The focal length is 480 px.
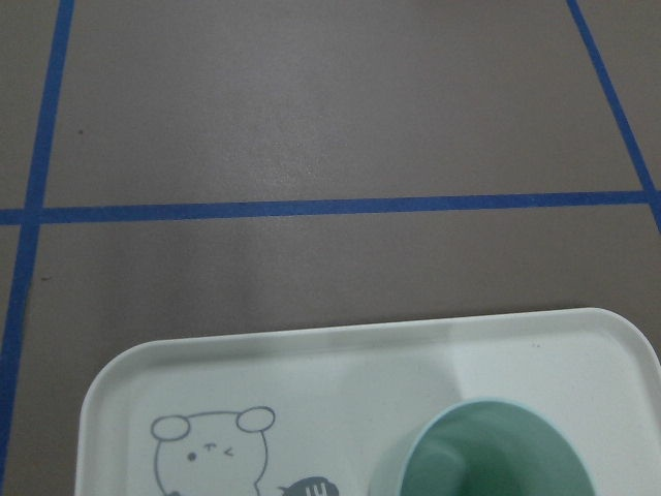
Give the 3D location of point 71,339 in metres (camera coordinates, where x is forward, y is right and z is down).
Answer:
(0.246, -0.134, 0.048)

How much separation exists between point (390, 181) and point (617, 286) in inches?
6.26

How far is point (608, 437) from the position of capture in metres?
0.26

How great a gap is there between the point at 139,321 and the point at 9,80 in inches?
7.24

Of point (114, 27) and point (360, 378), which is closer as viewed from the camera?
point (360, 378)

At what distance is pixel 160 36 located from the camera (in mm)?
331

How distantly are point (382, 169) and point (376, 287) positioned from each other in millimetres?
82

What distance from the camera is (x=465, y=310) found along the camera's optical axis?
283mm

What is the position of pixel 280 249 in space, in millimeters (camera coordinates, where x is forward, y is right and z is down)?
(281, -30, 2)

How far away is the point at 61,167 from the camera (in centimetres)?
28.2

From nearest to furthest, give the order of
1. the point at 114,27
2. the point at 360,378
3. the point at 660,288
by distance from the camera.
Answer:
the point at 360,378 → the point at 660,288 → the point at 114,27

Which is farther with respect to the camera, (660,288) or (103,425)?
(660,288)

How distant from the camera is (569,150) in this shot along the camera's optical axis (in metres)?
0.34

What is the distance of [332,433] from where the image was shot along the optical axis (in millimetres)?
243

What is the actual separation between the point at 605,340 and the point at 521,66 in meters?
0.21

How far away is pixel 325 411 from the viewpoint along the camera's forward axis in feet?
0.81

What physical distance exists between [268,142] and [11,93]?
0.16 m

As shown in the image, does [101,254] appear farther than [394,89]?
No

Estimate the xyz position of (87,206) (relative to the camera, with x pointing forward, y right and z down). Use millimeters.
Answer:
(275, -141, -23)

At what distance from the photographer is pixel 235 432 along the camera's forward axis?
23.7cm

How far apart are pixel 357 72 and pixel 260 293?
17.9cm

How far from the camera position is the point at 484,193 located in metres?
0.32

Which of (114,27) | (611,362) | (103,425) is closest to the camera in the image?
(103,425)
